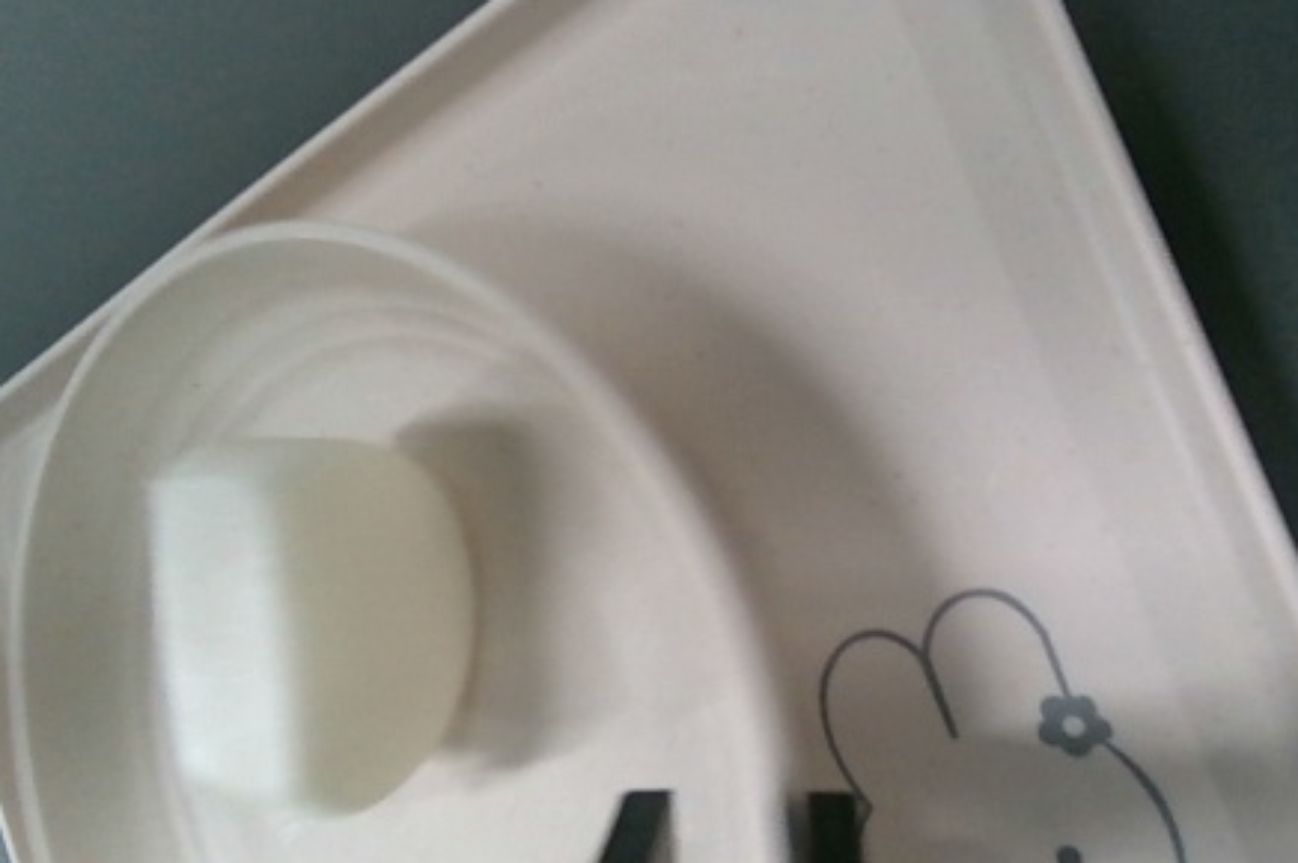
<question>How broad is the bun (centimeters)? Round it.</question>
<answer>about 5cm</answer>
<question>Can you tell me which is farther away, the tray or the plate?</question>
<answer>the plate</answer>
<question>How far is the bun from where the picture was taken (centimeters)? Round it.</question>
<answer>about 18cm</answer>
